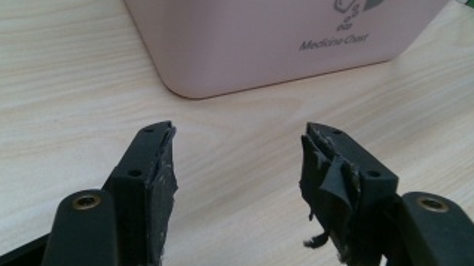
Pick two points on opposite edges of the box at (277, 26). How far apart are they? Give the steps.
Actual span ≈ 20.5 cm
Edge pixels: (137, 26), (425, 26)
Span in the image = 425 - 137 = 288 px
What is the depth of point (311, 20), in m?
0.176
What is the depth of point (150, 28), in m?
0.190
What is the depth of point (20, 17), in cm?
21.3
